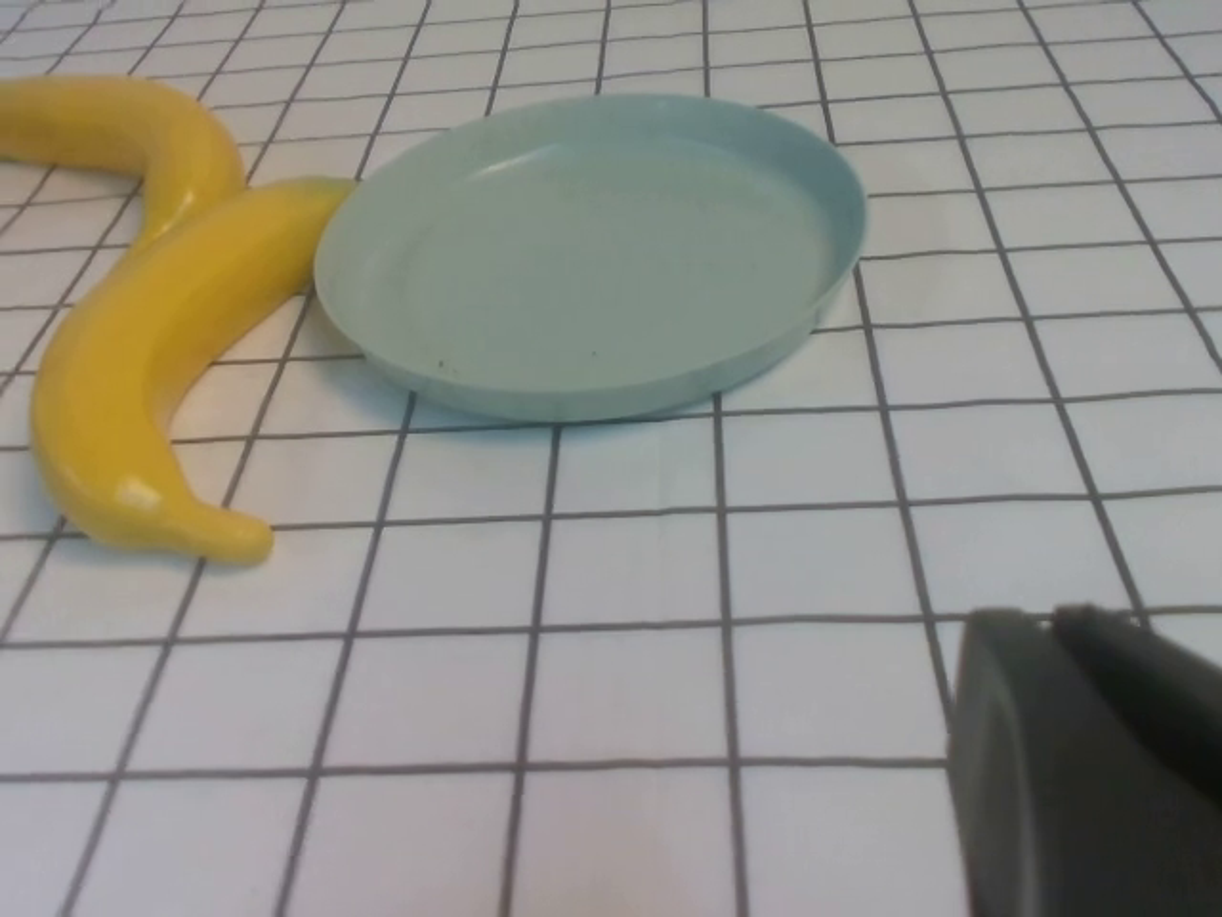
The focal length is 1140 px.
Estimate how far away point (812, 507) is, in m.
0.314
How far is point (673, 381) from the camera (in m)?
0.334
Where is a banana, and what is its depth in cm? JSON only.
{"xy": [134, 344], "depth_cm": 33.9}
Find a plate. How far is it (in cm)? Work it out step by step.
Pixel: (613, 256)
Endpoints: (318, 289), (863, 228)
Apparent size = sqrt((863 - 318)**2 + (289 - 228)**2) = 548 px
Real size ~ 18.1 cm
Depth = focal length * real size / apparent size = 1140 * 18.1 / 548 = 37.7 cm
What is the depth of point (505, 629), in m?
0.292
